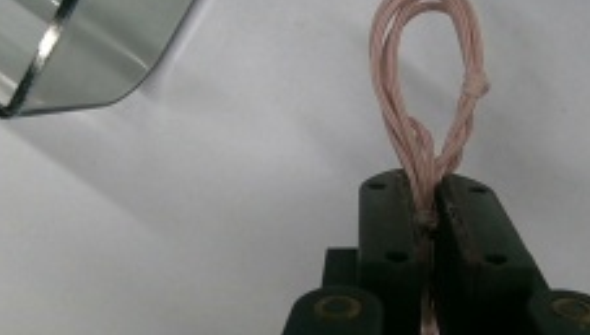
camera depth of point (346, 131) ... 13.3 centimeters
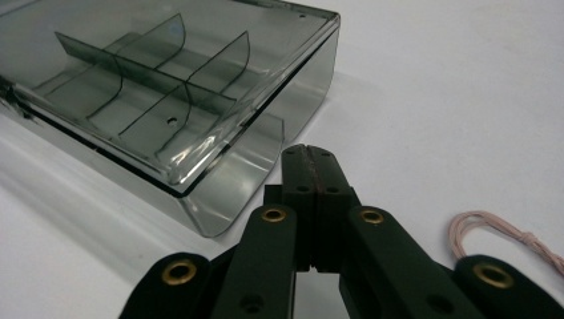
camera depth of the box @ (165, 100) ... 18.2 centimeters
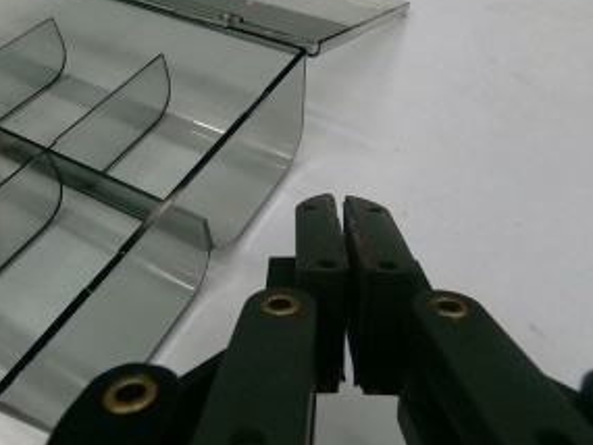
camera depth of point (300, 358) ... 6.0 centimeters
